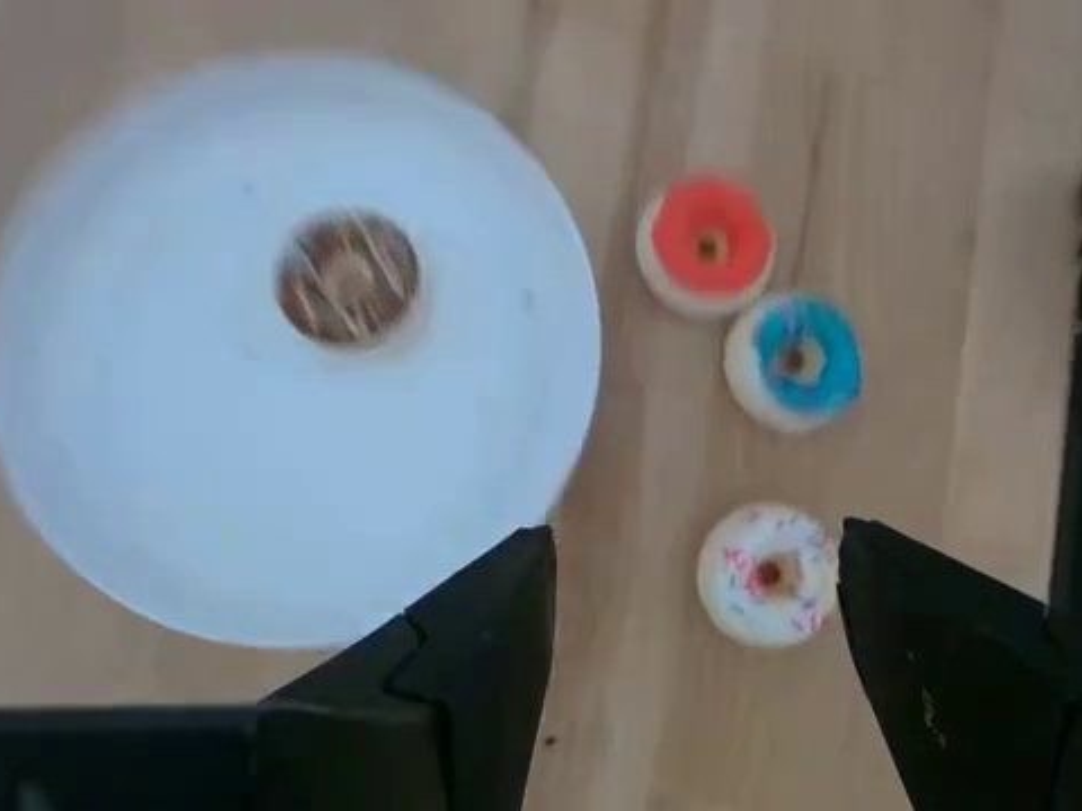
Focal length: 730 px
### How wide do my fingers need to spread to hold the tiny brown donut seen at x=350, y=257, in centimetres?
~4.4 cm.

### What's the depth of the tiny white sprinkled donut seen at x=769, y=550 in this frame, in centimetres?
~24.7 cm.

